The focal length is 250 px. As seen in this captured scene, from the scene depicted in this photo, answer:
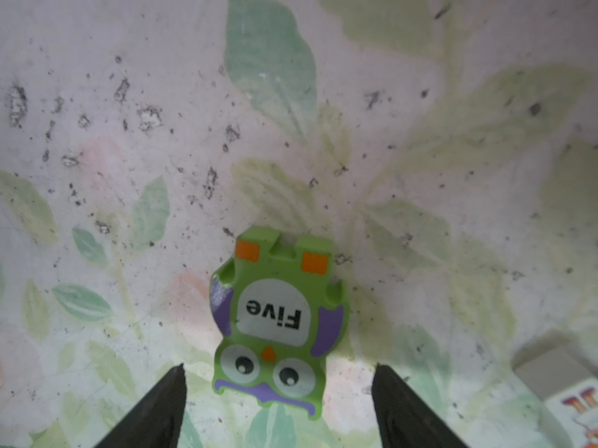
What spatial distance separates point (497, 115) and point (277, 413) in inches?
5.98

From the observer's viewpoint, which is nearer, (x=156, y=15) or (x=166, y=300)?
(x=156, y=15)

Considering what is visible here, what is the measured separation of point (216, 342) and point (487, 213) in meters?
0.128

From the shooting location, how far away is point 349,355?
0.377ft

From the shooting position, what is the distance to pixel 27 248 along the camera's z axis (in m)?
0.124

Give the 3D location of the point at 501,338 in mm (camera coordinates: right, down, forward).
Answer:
(81, 43, 106)

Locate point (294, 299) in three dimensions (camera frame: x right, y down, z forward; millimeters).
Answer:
(-2, 27, 94)

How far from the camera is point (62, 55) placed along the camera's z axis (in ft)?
0.344

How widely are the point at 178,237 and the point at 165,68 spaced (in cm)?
6.6

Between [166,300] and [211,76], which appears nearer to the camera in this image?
[211,76]

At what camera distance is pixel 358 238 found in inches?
4.14

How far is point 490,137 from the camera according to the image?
94 millimetres

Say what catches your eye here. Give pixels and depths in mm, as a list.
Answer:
- bench [44, 116]: 110 mm

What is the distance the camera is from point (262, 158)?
0.340 feet

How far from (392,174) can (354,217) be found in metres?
0.021

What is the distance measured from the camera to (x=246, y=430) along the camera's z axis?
129 mm

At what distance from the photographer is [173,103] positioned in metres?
0.103
